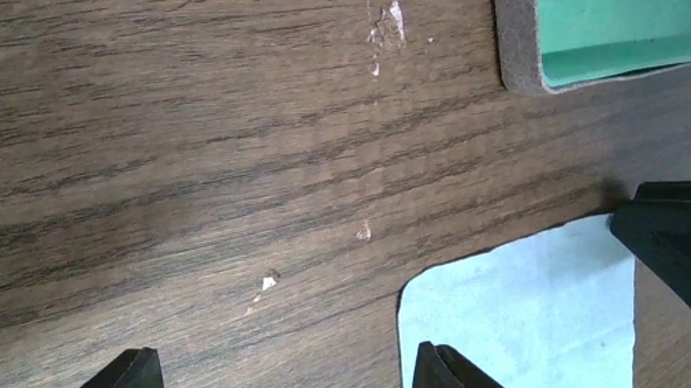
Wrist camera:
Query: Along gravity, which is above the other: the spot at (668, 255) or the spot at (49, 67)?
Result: the spot at (668, 255)
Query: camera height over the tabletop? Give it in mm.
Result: 124 millimetres
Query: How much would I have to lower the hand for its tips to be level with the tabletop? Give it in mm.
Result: 46 millimetres
